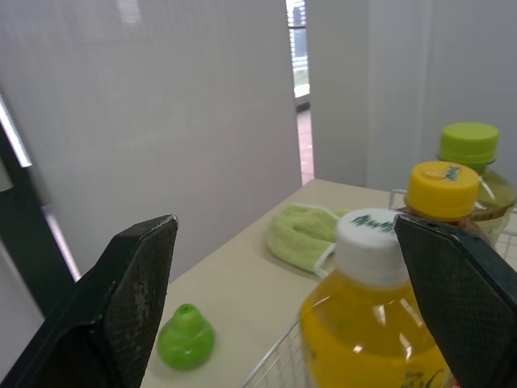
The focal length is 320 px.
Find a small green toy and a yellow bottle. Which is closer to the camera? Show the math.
Small green toy: at (187, 337), depth ≈ 38.7 cm
Yellow bottle: at (367, 339), depth ≈ 10.9 cm
Depths: 10.9 < 38.7
Closer: yellow bottle
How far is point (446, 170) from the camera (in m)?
0.13
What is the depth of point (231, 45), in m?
0.73
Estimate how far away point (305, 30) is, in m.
0.90
